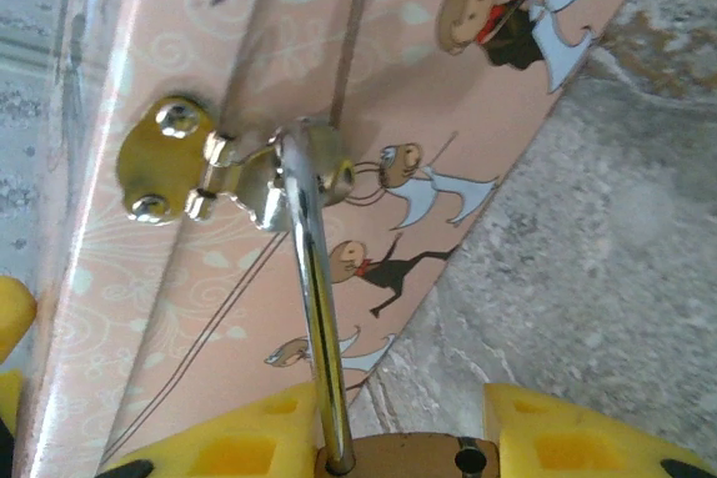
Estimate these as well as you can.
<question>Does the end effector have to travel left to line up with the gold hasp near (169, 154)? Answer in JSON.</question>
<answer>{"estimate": true}</answer>
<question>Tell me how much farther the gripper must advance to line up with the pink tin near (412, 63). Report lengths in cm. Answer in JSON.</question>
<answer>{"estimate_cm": 2}</answer>
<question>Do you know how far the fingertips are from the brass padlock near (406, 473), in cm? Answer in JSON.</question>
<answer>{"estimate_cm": 2}</answer>
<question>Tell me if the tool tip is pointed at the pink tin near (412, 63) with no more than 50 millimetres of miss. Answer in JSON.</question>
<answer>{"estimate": false}</answer>
